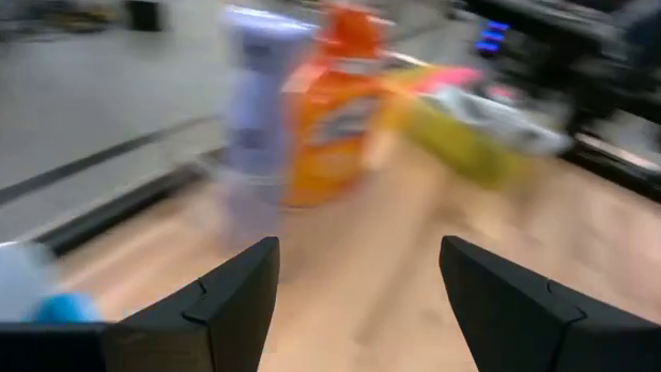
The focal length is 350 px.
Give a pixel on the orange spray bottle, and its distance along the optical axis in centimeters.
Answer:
(331, 101), 30.3 centimeters

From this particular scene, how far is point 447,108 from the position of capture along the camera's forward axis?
1.651ft

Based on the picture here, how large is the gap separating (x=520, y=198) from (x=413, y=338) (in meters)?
0.31

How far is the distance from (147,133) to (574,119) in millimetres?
1814

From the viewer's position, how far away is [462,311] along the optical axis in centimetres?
9.2

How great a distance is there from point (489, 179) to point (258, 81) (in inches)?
15.39

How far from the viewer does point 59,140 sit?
1.60 metres

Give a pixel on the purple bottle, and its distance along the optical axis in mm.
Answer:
(255, 112), 221 mm

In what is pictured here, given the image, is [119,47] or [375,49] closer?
[375,49]

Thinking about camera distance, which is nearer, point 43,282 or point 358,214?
point 43,282

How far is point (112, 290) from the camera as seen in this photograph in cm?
27.0

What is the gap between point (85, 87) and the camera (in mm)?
1948

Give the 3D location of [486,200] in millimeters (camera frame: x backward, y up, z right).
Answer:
(-476, -20, 215)

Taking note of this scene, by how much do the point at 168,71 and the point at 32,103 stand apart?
2.568 feet

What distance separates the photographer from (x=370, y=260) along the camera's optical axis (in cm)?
35.1

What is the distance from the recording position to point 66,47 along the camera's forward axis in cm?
221.8

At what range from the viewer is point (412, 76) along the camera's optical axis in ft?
2.00

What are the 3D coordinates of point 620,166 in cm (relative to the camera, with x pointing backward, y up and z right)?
(-60.7, 3.5, 51.6)

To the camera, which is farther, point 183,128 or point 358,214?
point 183,128
